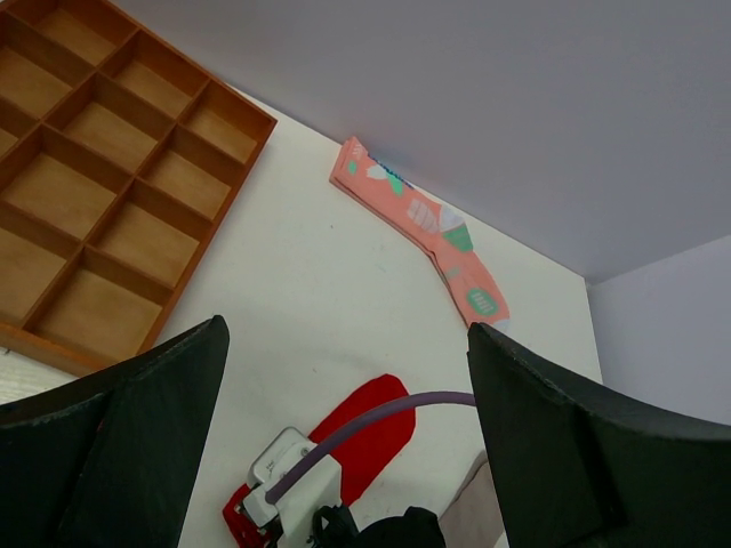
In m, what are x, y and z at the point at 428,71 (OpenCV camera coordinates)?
(0.079, -0.249, 0.539)

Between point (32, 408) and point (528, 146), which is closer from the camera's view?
point (32, 408)

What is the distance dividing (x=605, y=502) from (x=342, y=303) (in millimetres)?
499

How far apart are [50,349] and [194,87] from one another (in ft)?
1.105

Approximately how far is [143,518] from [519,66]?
22.45 inches

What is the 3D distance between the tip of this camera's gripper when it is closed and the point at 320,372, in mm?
372

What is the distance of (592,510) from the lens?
0.224 ft

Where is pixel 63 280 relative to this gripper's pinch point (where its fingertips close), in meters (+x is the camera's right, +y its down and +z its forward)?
(-0.247, -0.015, 0.223)

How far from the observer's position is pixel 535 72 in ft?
1.726

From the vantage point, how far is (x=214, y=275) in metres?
0.477

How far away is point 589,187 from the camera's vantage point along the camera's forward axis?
697mm

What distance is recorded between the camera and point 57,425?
0.068 metres

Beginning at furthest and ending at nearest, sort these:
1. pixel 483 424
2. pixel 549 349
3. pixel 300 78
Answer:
pixel 549 349
pixel 300 78
pixel 483 424

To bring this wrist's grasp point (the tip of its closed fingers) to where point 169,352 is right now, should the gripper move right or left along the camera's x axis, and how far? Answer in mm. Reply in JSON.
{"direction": "left", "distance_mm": 42}

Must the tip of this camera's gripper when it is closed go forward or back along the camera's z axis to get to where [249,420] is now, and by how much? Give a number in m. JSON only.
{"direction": "forward", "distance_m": 0.294}

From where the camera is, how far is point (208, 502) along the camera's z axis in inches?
15.60

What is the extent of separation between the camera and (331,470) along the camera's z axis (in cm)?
28.6

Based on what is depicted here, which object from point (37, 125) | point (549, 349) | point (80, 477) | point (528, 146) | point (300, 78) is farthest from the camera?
point (549, 349)

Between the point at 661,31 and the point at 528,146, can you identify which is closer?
the point at 661,31

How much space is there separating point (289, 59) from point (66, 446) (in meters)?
0.560

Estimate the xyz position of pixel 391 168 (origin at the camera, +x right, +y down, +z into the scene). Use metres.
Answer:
(0.043, -0.169, 0.698)

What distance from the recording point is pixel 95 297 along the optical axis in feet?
1.316

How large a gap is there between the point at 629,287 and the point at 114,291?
91.0 cm

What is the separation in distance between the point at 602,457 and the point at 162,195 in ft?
1.469

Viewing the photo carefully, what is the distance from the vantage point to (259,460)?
0.908 ft

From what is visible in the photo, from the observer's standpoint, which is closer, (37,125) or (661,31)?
(37,125)

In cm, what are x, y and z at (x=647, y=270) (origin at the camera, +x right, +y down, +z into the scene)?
(56.2, -1.4, 87.9)
